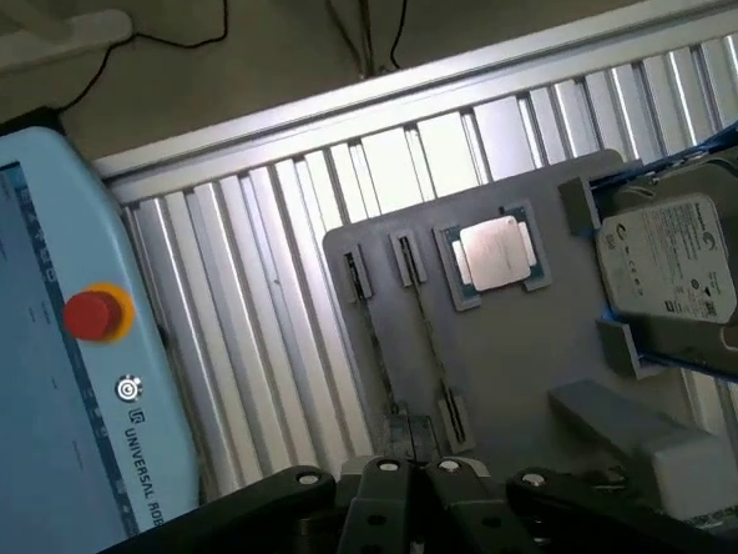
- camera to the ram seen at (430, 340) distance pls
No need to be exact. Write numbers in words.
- three hundred twenty-six millimetres
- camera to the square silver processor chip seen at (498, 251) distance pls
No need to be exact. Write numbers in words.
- three hundred fourteen millimetres
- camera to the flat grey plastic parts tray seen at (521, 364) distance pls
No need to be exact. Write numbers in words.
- three hundred twenty-seven millimetres
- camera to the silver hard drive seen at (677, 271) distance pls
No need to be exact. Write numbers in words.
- two hundred thirty-nine millimetres
